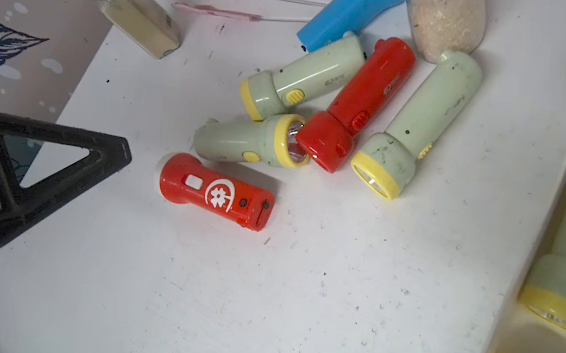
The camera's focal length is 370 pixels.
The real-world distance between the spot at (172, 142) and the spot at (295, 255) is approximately twenty-two centimetres.
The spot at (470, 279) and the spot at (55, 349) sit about forty-four centimetres from each other.
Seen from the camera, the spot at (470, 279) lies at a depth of twenty-four centimetres.
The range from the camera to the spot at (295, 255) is thirty-two centimetres.
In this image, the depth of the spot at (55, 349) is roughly forty-four centimetres.
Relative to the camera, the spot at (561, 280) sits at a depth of seventeen centimetres.
